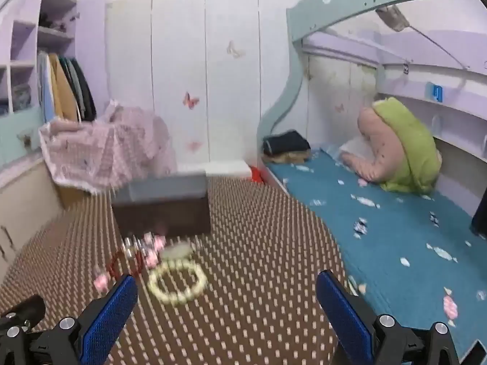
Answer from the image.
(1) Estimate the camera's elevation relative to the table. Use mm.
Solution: It's 220 millimeters up.
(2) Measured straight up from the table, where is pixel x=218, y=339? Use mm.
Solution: It's 0 millimeters up.
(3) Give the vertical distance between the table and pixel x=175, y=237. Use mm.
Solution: It's 27 millimeters up.
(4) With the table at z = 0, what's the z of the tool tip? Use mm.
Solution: The drop is 137 millimeters.
